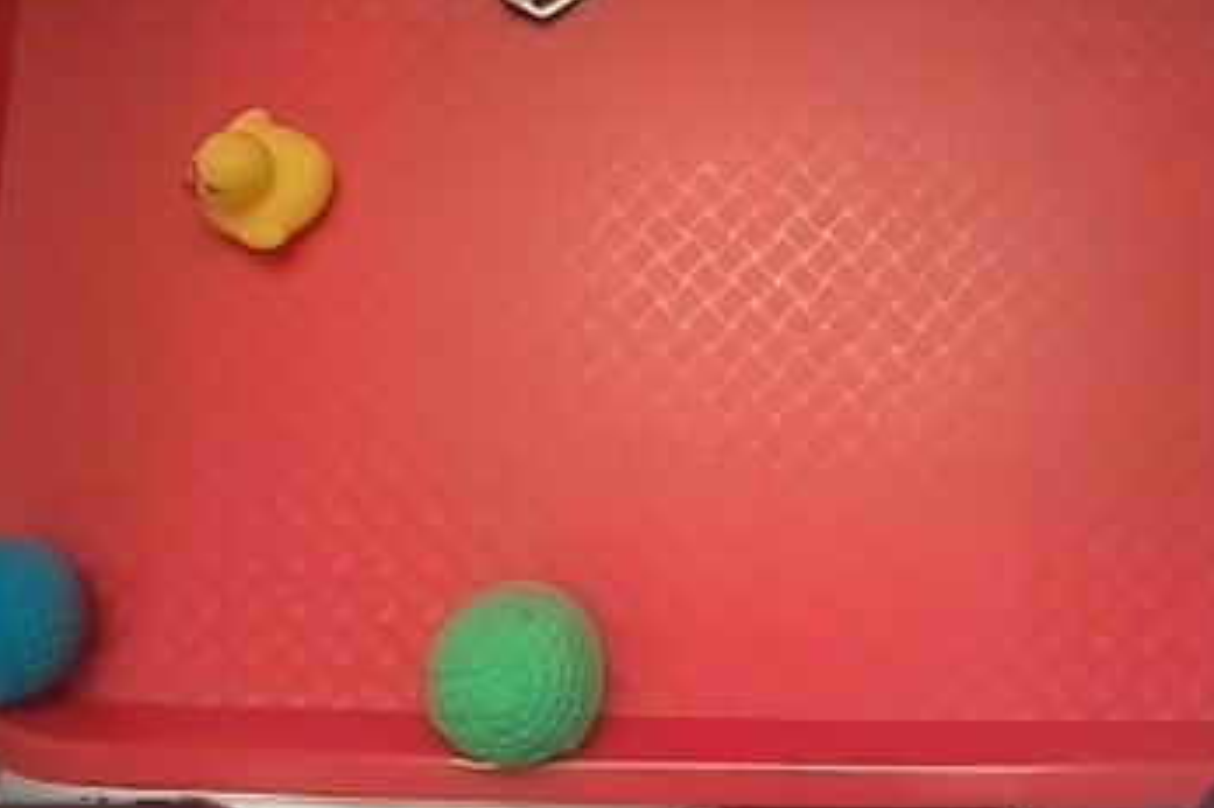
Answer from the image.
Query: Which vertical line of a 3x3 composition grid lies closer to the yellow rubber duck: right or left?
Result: Left
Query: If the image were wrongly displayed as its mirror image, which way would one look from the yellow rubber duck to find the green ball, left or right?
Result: Left
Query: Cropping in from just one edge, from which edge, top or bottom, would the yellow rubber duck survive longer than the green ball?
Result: Bottom
